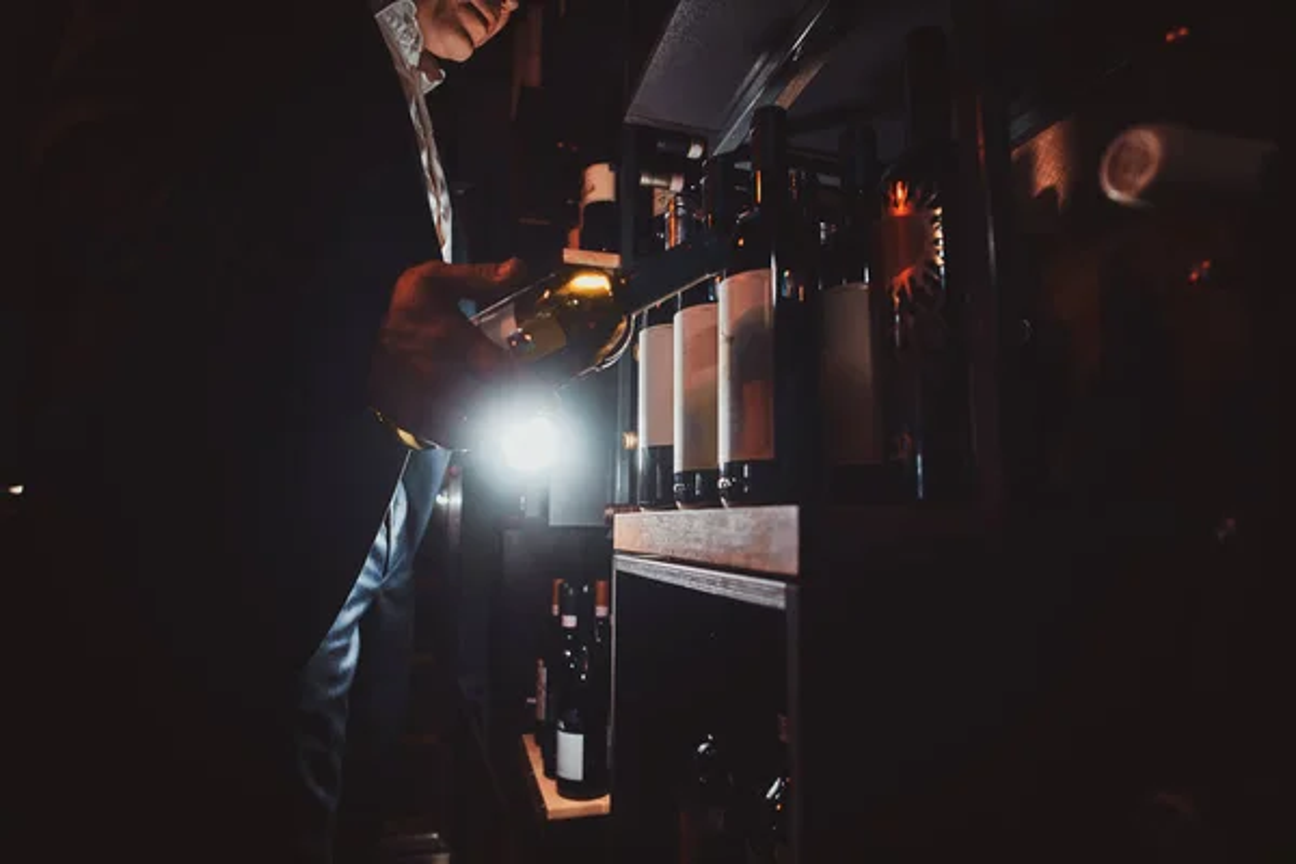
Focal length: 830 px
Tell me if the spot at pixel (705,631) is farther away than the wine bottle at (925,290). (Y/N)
Y.
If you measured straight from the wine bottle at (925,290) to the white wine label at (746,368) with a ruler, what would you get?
0.13 m.
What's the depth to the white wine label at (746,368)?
0.58 m.
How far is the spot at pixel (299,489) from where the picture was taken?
0.66 m.
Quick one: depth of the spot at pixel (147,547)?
0.63 m.
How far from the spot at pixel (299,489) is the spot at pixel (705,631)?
0.41 m.
